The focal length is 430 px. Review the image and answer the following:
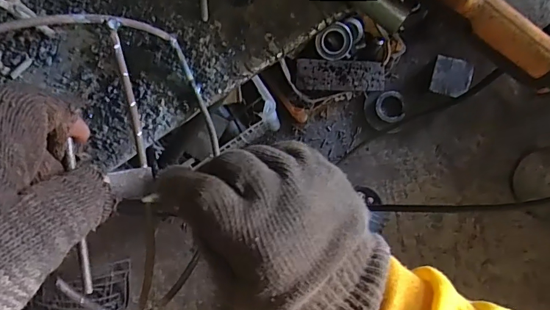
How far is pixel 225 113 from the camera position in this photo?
3.471 feet

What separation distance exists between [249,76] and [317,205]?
0.152m

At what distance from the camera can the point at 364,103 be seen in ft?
3.899

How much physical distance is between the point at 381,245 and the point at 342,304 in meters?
0.046

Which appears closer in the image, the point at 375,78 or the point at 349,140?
the point at 375,78

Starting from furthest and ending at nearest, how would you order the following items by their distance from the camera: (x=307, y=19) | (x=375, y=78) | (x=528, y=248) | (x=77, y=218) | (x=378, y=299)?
1. (x=528, y=248)
2. (x=375, y=78)
3. (x=307, y=19)
4. (x=378, y=299)
5. (x=77, y=218)

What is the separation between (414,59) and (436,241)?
497mm

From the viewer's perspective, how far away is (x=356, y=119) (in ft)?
3.945

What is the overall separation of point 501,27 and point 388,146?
91.8cm

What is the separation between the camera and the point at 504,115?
116.5 cm

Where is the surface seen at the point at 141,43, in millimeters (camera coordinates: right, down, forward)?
(-108, -90, 346)

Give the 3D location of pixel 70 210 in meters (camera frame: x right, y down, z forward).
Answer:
(-0.094, 0.025, 0.199)

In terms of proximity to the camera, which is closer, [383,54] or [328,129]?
[383,54]

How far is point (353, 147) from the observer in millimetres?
1197

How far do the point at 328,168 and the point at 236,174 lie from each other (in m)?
0.057

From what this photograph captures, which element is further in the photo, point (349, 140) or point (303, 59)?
point (349, 140)

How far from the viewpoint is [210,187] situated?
0.725 feet

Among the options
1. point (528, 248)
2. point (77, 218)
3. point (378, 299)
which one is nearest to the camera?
point (77, 218)

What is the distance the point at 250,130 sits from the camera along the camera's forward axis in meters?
1.041

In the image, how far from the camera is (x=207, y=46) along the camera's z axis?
34.2 centimetres

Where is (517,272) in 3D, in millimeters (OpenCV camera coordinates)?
(644, 311, 1143)

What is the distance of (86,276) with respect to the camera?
0.234 meters

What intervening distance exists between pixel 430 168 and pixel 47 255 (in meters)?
1.129
